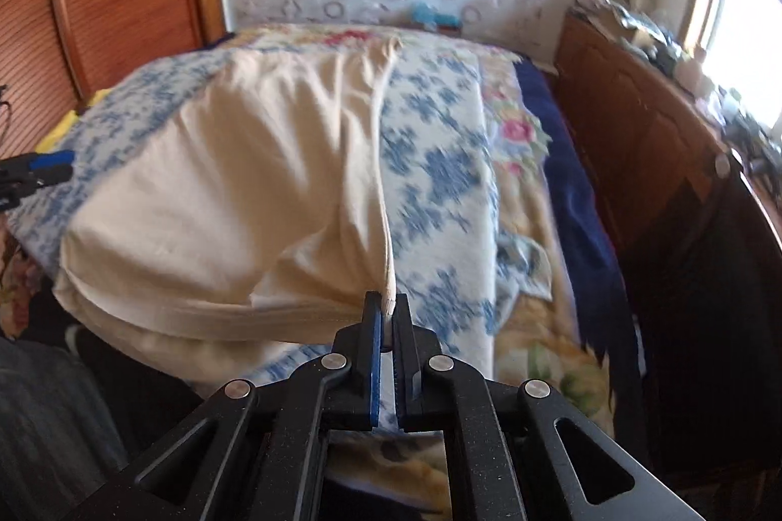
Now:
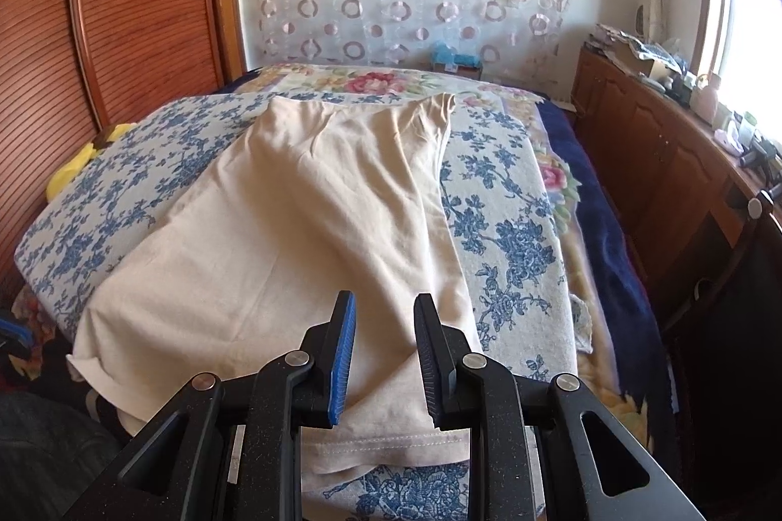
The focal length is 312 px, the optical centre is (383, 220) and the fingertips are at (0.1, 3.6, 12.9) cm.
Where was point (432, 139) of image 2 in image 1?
[373, 78]
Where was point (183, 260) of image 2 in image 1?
[150, 194]
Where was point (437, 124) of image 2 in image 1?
[378, 64]
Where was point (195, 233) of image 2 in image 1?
[161, 170]
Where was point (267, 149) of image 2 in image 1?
[224, 94]
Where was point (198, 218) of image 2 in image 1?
[163, 157]
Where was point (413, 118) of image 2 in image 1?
[357, 59]
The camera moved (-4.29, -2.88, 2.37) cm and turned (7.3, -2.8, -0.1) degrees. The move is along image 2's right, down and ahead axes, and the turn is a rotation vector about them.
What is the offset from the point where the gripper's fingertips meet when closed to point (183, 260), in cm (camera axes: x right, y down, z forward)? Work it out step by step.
Match in image 1: (150, 194)
Lens distortion: too large to triangulate
Estimated depth ~ 18.3 cm
Right of the camera ~ -13.9 cm
Down from the camera ~ 2.8 cm
Offset = (right, down, depth) - fingertips = (-13.9, 2.8, 18.3) - (0.1, 3.6, 12.9) = (-14.0, -0.8, 5.4) cm
If I closed now, would that point be between the fingertips? no
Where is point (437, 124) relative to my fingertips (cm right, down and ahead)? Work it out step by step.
Match in image 1: (378, 64)
Lens distortion: small
Corrected for the turn = (378, 64) rotated by (-7.3, 2.8, 0.1) degrees = (393, 111)
Disparity in x = 393 - 437 = -44 px
Pixels from centre = 393 - 383 = 10 px
Depth = (focal length * move right - pixels from centre * move ahead) / disparity = (312 * (-4.29) - 10 * 2.37) / (-44) = (-1338.48 - 23.7) / (-44) = -1362.18 / (-44) = 31.0 cm
Right of the camera ~ 5.6 cm
Down from the camera ~ -10.0 cm
Offset = (right, down, depth) - fingertips = (5.6, -10.0, 31.0) - (0.1, 3.6, 12.9) = (5.5, -13.6, 18.1) cm
If I closed now, would that point be between the fingertips? no
